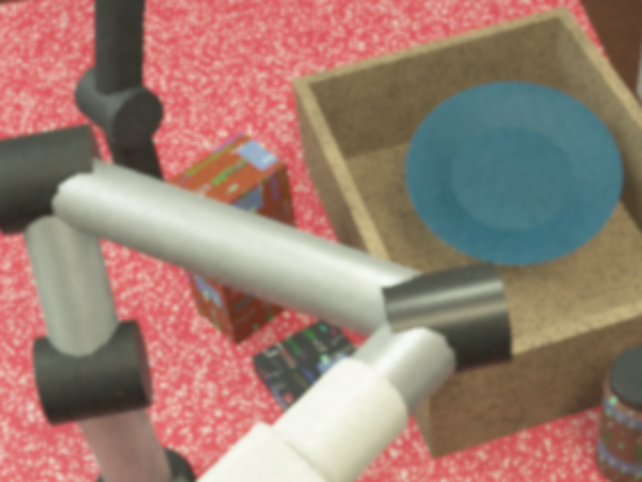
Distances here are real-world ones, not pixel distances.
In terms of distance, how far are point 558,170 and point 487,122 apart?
0.087 meters

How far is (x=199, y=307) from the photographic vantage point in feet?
3.742

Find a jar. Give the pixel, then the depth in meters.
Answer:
(638, 416), 0.895 meters

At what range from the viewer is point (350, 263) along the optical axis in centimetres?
75.3

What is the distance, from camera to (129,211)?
78.9 cm

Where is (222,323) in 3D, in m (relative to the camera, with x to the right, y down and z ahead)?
(-0.093, 0.078, 1.114)

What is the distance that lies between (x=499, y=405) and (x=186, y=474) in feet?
0.891

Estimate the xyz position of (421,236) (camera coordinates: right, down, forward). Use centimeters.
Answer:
(10.2, -0.5, 119.2)

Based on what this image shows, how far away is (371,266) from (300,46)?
717 millimetres

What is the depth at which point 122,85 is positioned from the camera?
1086 millimetres

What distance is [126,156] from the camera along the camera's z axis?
3.746 ft

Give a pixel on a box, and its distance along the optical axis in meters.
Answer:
[300, 362], 1.071 meters

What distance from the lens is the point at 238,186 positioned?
39.96 inches

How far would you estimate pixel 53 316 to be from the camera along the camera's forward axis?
83.4 cm

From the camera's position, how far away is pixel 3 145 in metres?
0.814

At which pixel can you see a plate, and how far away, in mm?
(512, 172), 1139 mm
